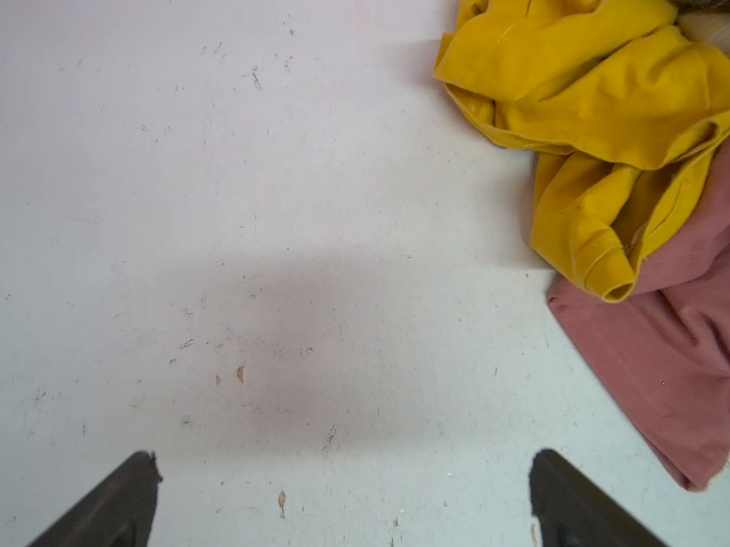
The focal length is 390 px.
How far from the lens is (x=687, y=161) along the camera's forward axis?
19.2cm

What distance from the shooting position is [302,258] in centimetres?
23.6

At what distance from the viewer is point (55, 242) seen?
0.756ft

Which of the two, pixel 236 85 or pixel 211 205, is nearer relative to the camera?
pixel 211 205

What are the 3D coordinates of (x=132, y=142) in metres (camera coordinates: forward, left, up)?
(0.257, 0.164, 0.086)

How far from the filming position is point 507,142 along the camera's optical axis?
250 mm

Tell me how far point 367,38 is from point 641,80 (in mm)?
188

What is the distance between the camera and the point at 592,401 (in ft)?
0.72

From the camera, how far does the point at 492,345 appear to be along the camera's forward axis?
0.741 feet

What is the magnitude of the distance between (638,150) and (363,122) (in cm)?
16.2

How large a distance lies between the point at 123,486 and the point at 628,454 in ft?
0.76

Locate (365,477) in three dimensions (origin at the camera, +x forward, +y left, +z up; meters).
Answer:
(0.200, 0.001, -0.096)

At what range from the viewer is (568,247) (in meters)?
0.20

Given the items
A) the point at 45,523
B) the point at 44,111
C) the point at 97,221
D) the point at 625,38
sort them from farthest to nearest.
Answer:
the point at 44,111
the point at 97,221
the point at 625,38
the point at 45,523

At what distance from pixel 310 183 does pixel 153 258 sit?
4.27 inches

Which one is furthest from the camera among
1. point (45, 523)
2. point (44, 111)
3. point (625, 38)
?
point (44, 111)

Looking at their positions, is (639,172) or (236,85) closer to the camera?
(639,172)

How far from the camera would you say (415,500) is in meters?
0.20

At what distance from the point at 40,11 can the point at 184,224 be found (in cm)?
23.9

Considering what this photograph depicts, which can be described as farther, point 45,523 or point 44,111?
point 44,111

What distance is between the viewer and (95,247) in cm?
23.0

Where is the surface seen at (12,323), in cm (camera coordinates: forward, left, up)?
(21.2, 20.6, -2.7)

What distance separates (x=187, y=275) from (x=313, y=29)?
0.688ft
